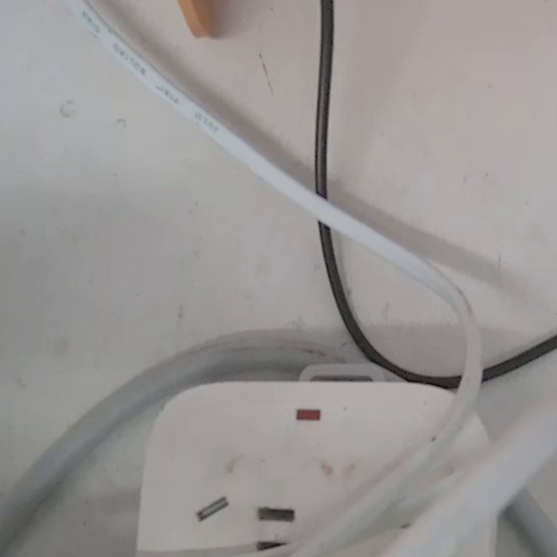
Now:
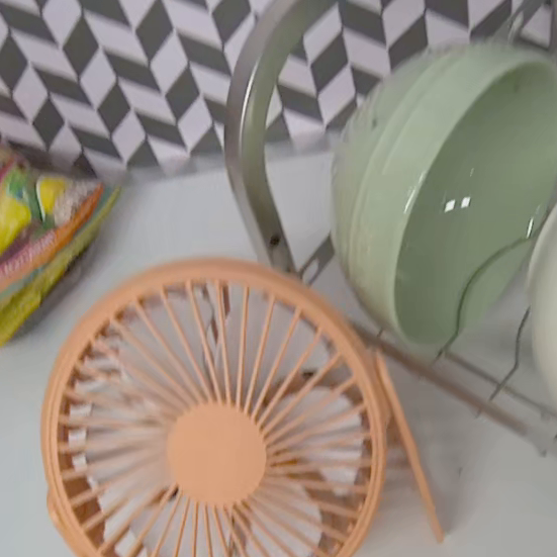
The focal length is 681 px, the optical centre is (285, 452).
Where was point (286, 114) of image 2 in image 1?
out of view
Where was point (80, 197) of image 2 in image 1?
out of view
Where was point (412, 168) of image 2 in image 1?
out of view
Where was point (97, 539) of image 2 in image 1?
out of view
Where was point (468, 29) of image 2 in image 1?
out of view
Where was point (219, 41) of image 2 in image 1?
out of view
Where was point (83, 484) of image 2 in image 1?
out of view
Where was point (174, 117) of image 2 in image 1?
out of view
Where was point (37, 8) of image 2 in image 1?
out of view
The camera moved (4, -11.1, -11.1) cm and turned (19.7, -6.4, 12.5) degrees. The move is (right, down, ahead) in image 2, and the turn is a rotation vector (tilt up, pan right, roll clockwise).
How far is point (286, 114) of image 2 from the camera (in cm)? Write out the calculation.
Match in image 1: out of view, so can't triangulate
Depth by eye ~ 45.0 cm
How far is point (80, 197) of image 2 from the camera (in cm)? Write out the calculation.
Match in image 1: out of view, so can't triangulate
Depth by eye ~ 40.7 cm
